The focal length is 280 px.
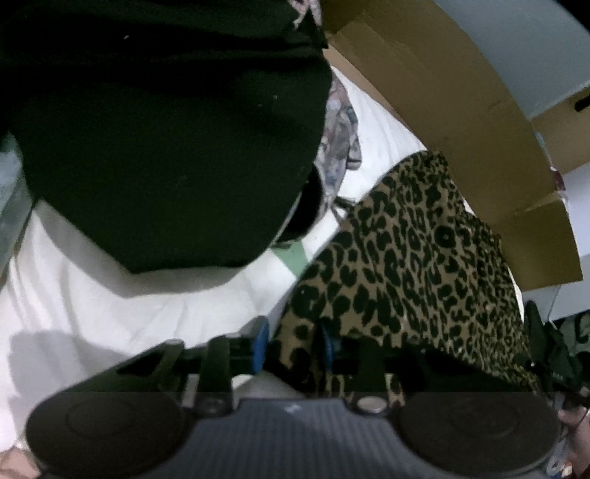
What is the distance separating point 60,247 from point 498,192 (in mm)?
623

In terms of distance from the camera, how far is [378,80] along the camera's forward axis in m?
0.415

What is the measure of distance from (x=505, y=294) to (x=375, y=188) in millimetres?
345

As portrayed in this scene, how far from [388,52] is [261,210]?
1.545 ft

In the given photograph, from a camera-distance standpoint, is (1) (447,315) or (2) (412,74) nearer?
(1) (447,315)

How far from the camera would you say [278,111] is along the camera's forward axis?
0.390 ft

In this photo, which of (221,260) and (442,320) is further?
(442,320)

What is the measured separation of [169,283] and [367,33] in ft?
1.726

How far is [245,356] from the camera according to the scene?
3.86 inches

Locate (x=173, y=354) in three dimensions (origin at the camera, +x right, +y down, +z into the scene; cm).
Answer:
(-4.3, 3.5, 8.8)

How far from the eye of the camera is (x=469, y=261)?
300 mm

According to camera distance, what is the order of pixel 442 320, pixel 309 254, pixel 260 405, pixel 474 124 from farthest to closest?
1. pixel 474 124
2. pixel 442 320
3. pixel 309 254
4. pixel 260 405

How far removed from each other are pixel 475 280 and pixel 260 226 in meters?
0.316

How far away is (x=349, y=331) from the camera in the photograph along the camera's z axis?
0.172m

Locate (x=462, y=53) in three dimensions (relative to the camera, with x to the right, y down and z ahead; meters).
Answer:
(0.299, -0.355, 0.302)

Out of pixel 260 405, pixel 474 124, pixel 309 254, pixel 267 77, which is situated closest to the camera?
pixel 260 405

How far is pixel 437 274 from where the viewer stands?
26.3 cm

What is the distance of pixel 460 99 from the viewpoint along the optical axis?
0.359 meters

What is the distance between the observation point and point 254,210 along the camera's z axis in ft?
0.403

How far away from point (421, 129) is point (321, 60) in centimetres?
38.5

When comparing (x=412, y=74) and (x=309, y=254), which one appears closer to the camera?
(x=309, y=254)

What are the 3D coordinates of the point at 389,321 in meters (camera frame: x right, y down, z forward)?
(0.077, 0.050, 0.199)

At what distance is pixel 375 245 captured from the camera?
21.5 cm
